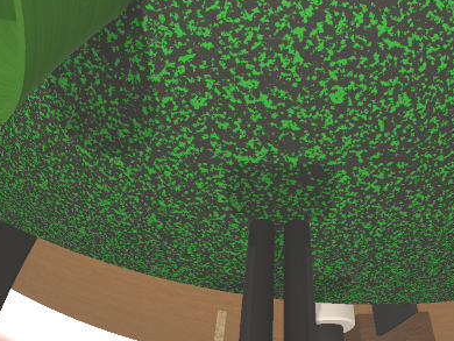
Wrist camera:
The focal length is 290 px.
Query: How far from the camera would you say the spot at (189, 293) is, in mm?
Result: Roughly 2060 mm from the viewpoint.
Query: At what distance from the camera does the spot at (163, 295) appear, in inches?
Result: Around 85.3 in.
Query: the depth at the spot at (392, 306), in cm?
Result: The depth is 103.5 cm.
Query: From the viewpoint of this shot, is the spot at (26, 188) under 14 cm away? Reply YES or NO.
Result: NO
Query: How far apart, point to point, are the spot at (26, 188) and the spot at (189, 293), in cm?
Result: Close to 201.0 cm.
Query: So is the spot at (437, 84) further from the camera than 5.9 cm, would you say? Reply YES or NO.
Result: YES
